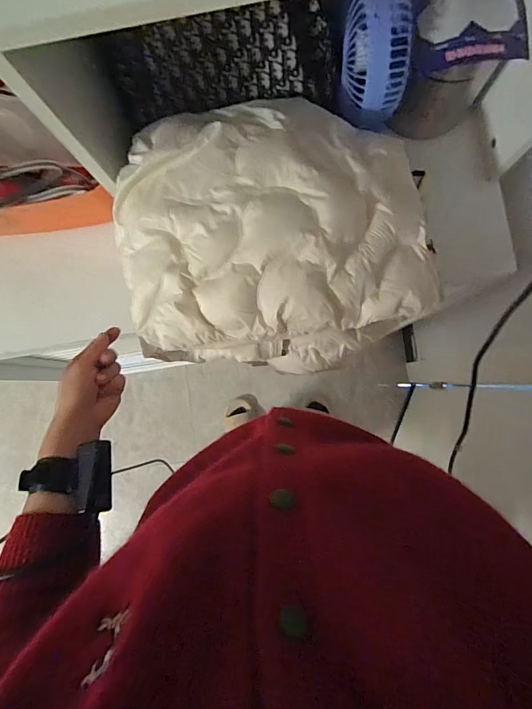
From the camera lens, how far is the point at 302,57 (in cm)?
46.9

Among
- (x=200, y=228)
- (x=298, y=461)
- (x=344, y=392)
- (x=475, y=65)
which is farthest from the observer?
(x=344, y=392)

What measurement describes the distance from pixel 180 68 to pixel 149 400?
1166 mm

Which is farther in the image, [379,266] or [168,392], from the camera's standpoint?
[168,392]

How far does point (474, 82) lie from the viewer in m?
0.551

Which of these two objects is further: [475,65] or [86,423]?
[475,65]

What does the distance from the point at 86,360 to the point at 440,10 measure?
0.591m

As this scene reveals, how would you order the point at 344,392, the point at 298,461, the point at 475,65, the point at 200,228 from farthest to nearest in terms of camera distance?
the point at 344,392 → the point at 475,65 → the point at 200,228 → the point at 298,461

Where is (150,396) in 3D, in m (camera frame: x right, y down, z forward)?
(-0.428, 0.154, 1.462)

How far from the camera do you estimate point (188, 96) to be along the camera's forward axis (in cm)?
50.0

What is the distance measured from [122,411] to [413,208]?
1.286 metres

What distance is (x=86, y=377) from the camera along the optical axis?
1.482 ft

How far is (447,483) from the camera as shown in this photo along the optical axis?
264 millimetres

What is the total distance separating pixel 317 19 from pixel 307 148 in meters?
0.147

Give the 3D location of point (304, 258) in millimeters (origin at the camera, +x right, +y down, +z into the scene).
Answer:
(42, -105, 430)

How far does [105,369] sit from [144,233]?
0.168 meters

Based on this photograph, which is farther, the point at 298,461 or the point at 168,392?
the point at 168,392

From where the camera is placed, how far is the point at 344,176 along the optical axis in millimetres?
438

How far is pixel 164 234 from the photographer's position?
45.1cm

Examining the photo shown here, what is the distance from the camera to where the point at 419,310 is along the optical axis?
474mm

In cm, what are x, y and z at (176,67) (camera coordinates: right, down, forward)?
(-10.5, -33.9, 46.5)

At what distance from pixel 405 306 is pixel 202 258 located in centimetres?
24.1

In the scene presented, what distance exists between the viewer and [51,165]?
1.739 ft
